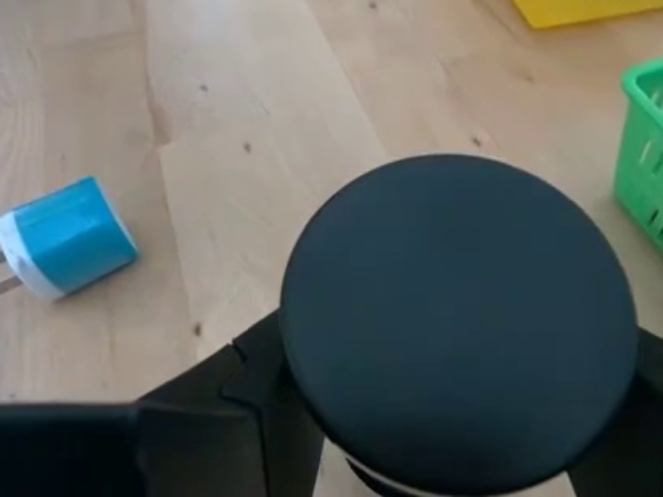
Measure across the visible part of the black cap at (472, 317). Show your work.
Real size ≈ 4.3 cm
Edge pixels: (306, 401), (610, 249)
Size in pixels = √((610 − 306)² + (401 − 249)²) = 340 px
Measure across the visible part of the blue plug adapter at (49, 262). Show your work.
Real size ≈ 3.3 cm
Edge pixels: (21, 206), (65, 294)
Size in pixels = √((65 − 21)² + (294 − 206)²) = 98 px
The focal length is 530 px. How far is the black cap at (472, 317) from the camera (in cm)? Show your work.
Distance from the camera = focal length × real size / size in pixels = 530 × 4.3 / 340 = 6.7 cm
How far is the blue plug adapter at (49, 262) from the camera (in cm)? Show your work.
Distance from the camera = focal length × real size / size in pixels = 530 × 3.3 / 98 = 17.8 cm
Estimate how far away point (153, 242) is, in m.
0.202
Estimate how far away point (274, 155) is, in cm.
22.7
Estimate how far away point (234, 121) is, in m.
0.239
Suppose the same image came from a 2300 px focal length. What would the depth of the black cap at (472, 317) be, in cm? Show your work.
Distance from the camera = focal length × real size / size in pixels = 2300 × 4.3 / 340 = 29.1 cm
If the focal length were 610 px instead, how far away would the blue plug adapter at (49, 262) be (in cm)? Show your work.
Distance from the camera = focal length × real size / size in pixels = 610 × 3.3 / 98 = 20.5 cm
